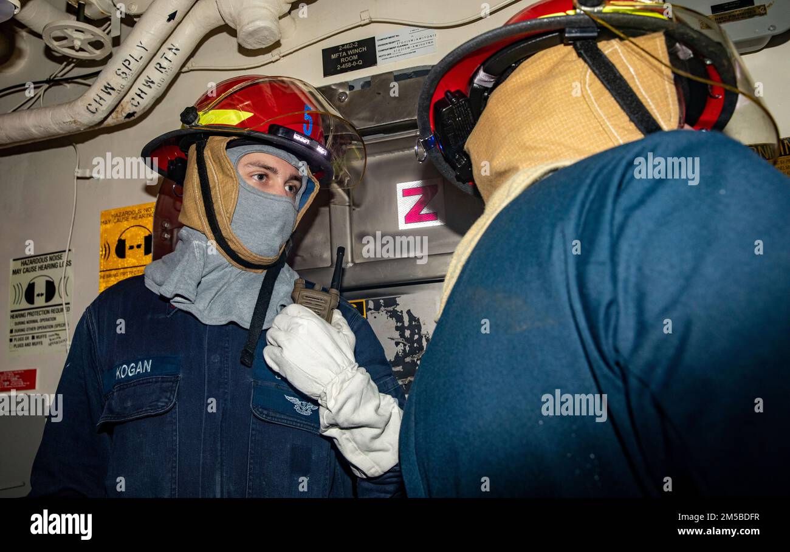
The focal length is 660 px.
(1) Edge to edge, how wide is the handheld radio @ (x=318, y=294)?
Solution: 69 mm
(2) Please report the distance between the lens and the gray balaclava @ (x=214, y=271).
Solution: 1006 mm.
(3) Compare the depth of the white firefighting glove @ (x=336, y=386) and the red firefighting helmet @ (x=268, y=126). Which is farther?
Solution: The farther one is the red firefighting helmet.
